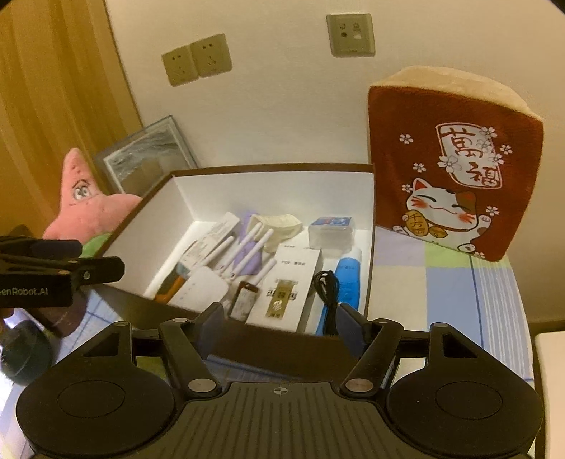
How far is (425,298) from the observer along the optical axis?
0.984 ft

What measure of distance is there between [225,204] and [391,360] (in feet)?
1.377

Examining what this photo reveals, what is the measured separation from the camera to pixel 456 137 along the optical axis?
25.4 cm

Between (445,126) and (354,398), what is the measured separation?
0.312 m

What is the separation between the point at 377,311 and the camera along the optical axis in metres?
0.302

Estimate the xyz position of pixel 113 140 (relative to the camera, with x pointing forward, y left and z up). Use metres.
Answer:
(0.543, 0.417, 0.227)

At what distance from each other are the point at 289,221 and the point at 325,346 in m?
0.250

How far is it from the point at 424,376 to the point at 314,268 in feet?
0.885

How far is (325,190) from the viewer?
38.0 cm

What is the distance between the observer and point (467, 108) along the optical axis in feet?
0.734

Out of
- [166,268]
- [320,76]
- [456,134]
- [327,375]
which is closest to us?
[327,375]

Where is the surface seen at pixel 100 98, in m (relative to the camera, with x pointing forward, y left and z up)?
(0.478, 0.433, 0.323)

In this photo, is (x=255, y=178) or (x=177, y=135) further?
(x=177, y=135)

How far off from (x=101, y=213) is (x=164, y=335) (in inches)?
17.34

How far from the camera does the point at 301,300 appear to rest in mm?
294

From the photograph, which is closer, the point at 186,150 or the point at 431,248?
the point at 431,248

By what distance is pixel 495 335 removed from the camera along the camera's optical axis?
23.0 centimetres

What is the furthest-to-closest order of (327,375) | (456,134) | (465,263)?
(465,263) > (456,134) > (327,375)

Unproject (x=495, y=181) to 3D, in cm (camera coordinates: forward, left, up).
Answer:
(24.5, -25.8, 6.2)

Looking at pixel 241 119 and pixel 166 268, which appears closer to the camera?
pixel 166 268

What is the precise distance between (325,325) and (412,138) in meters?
0.250

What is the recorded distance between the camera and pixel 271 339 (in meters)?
0.192

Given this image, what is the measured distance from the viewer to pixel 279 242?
404mm
